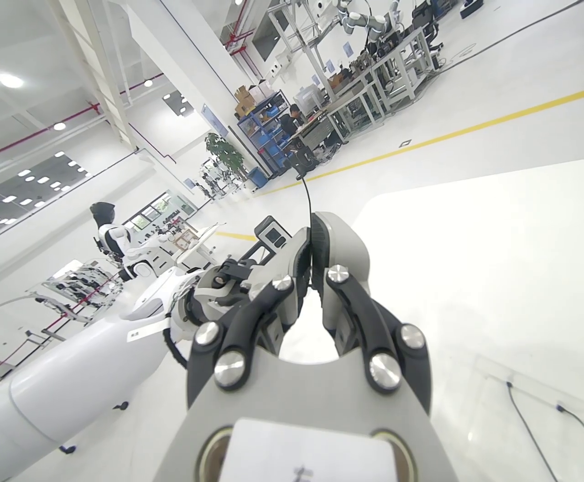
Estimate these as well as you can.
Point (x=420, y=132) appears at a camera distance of 2.45 meters.
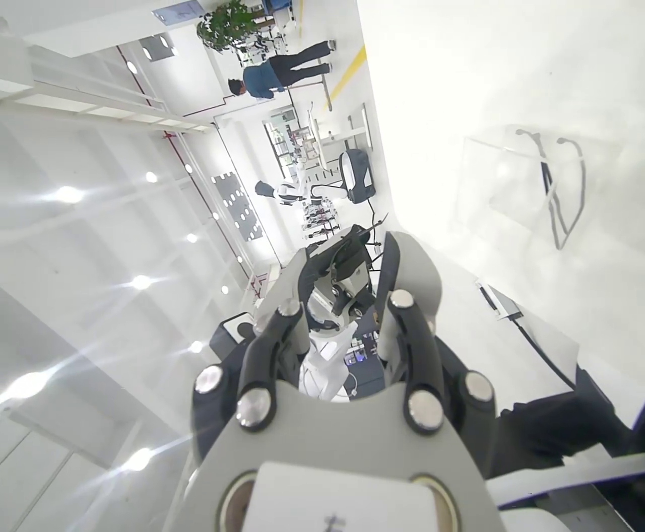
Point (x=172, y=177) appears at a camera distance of 5.40 meters.
